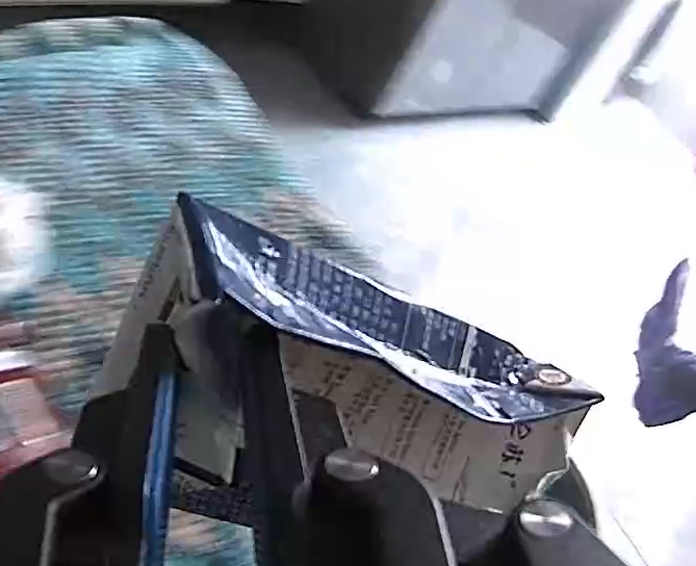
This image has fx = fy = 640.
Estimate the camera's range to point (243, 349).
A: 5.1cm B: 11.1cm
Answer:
B
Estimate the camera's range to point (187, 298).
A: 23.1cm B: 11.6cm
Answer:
B
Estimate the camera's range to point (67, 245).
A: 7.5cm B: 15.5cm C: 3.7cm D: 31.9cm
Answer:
D
